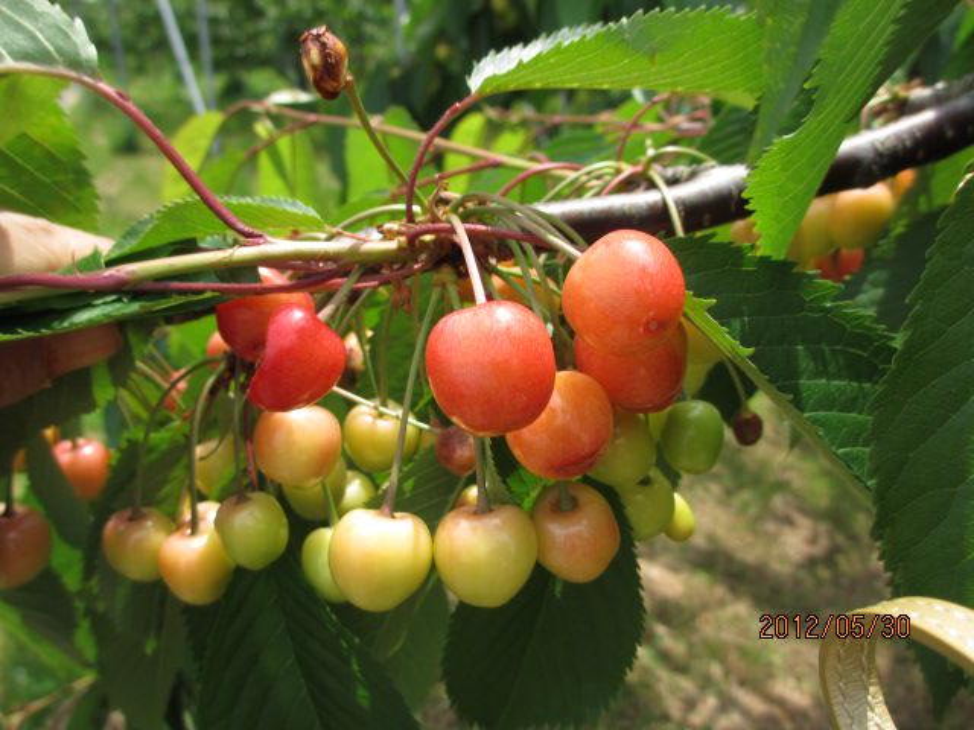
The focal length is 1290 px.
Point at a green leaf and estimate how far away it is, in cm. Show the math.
Pixel: (638, 57)
Opposite edges: (474, 69), (760, 44)
Apparent span = √((760 - 474)² + (69 - 44)²) = 287 px
Physical span ≈ 5.2 cm
Distance from the camera = focal length · physical span / apparent span = 1290 · 5.2 / 287 = 23.4 cm
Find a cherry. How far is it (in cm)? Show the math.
Pixel: (490, 367)
Opposite edges: (477, 306), (506, 432)
Apparent span = √((506 - 477)² + (432 - 306)²) = 129 px
Physical span ≈ 2.0 cm
Distance from the camera = focal length · physical span / apparent span = 1290 · 2.0 / 129 = 20.0 cm
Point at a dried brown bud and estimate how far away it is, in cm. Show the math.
Pixel: (324, 61)
Opposite edges: (315, 28), (334, 98)
Apparent span = √((334 - 315)² + (98 - 28)²) = 73 px
Physical span ≈ 1.2 cm
Distance from the camera = focal length · physical span / apparent span = 1290 · 1.2 / 73 = 21.2 cm
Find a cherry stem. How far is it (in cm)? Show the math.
Pixel: (407, 402)
Opposite edges: (385, 514), (437, 286)
Apparent span = √((437 - 385)² + (514 - 286)²) = 234 px
Physical span ≈ 4.2 cm
Distance from the camera = focal length · physical span / apparent span = 1290 · 4.2 / 234 = 23.2 cm
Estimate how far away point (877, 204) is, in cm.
32.6
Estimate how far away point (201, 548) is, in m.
0.261
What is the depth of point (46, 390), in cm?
29.4
